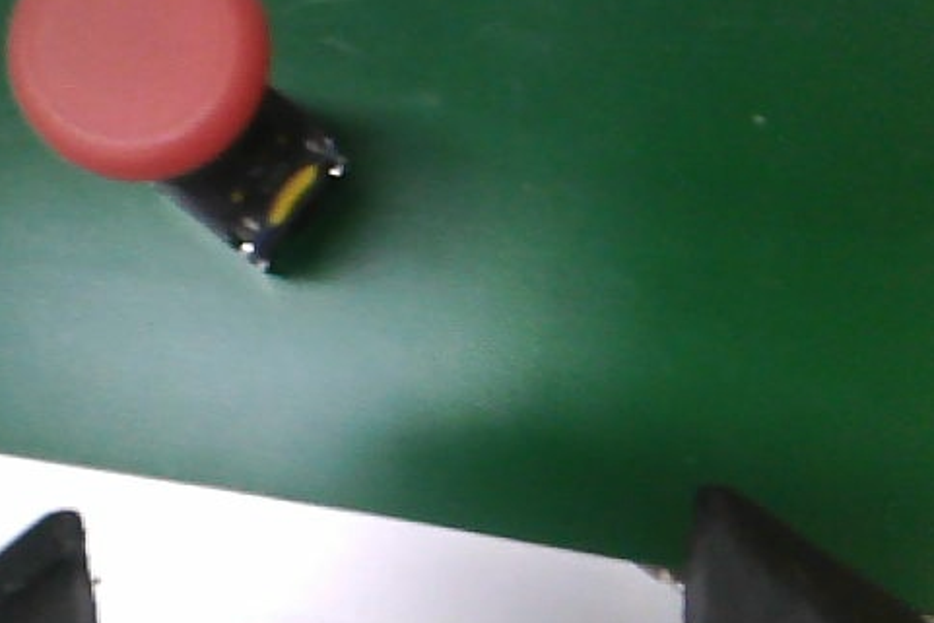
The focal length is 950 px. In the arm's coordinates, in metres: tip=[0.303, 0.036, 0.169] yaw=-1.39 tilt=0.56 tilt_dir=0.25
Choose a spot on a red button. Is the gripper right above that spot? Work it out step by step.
Red button: pixel (138, 39)
Spot straight below the gripper: (424, 538)
Error right in the picture ≈ -0.034 m
Error up in the picture ≈ 0.070 m
Picture right, in the arm's axes = (cos(yaw), sin(yaw)) = (cos(-1.39), sin(-1.39)) = (0.180, -0.984)
Picture up, in the arm's axes = (-sin(yaw), cos(yaw)) = (0.984, 0.180)
Move = error right × picture right + error up × picture up = -0.034 × (0.180, -0.984) + 0.070 × (0.984, 0.180) = (0.063, 0.046) m
Target = tip + move = (0.303, 0.036) + (0.063, 0.046) = (0.366, 0.082) m
Length of the move = √(0.063² + 0.046²) = 0.078 m
Lined up (within 0.02 m)? 0.078 ≥ 0.02, so no
